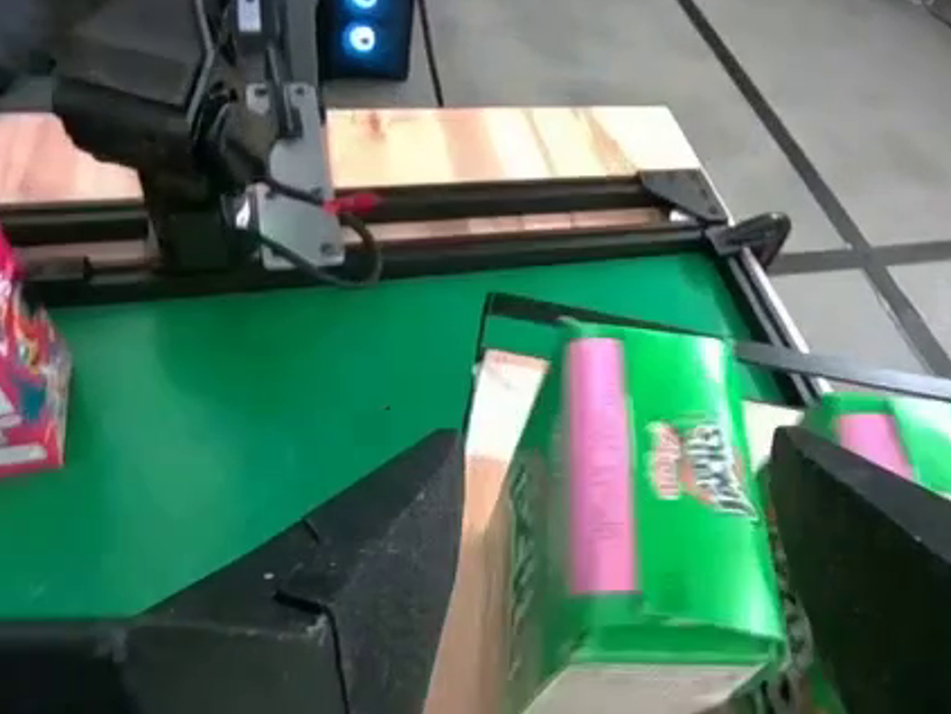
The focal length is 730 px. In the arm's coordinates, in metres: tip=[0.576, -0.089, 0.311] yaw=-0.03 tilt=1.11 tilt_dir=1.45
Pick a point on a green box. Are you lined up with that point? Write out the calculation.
Green box: at (636, 530)
Going straight down, the gripper lands at: (596, 549)
Gap right in the picture ≈ 0.007 m
Gap up in the picture ≈ 0.004 m
Picture right, in the arm's axes = (cos(yaw), sin(yaw)) = (cos(-0.03), sin(-0.03)) = (1.000, -0.030)
Picture up, in the arm's axes = (-sin(yaw), cos(yaw)) = (0.030, 1.000)
Move = gap right * picture right + gap up * picture up = 0.007 * (1.000, -0.030) + 0.004 * (0.030, 1.000) = (0.007, 0.004) m
Goal = tip + move = (0.576, -0.089) + (0.007, 0.004) = (0.583, -0.085) m
Length of the move = sqrt(0.007^2 + 0.004^2) = 0.008 m
Lined up (within 0.02 m)? 0.008 < 0.02, so yes
